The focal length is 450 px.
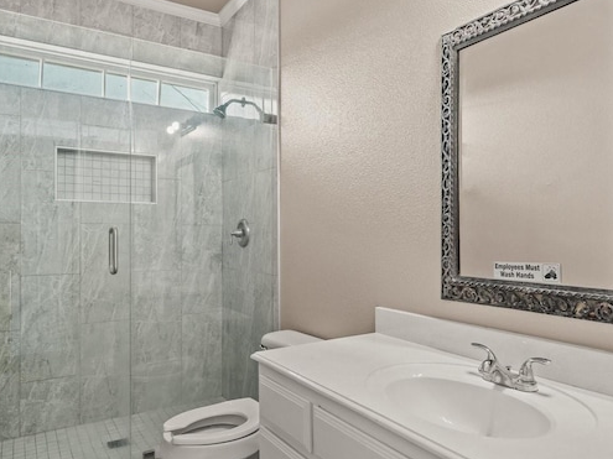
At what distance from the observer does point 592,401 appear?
36.3 inches

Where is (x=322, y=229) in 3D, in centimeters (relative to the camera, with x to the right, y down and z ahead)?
(7, 0, 204)

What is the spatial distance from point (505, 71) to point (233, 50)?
219cm

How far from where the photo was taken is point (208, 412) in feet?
6.65

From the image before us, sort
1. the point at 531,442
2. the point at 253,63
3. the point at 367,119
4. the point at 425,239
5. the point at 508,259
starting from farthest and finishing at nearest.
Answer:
1. the point at 253,63
2. the point at 367,119
3. the point at 425,239
4. the point at 508,259
5. the point at 531,442

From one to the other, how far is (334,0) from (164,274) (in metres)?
1.56

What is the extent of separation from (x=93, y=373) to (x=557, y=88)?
7.48ft

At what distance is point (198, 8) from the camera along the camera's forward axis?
3066mm

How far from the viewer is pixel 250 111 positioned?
8.20 ft

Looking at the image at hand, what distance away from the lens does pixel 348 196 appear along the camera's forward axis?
1847 millimetres

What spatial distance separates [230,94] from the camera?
8.40ft

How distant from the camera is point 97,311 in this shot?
7.43 ft

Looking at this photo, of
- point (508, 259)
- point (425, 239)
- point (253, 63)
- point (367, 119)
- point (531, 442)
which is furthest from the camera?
point (253, 63)

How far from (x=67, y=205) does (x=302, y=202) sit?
1134mm

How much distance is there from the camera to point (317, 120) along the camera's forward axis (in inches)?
81.4

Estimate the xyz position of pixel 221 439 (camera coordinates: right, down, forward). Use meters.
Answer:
(-0.33, 0.81, 1.76)

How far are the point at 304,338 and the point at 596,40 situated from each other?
1534 mm

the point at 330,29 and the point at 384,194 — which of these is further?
the point at 330,29

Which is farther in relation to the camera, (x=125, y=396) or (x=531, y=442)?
(x=125, y=396)

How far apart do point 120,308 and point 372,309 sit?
132cm

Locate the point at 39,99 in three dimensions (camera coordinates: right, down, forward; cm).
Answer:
(-125, -61, 216)

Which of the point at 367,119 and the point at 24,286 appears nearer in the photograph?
the point at 367,119

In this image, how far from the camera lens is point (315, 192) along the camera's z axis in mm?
2088
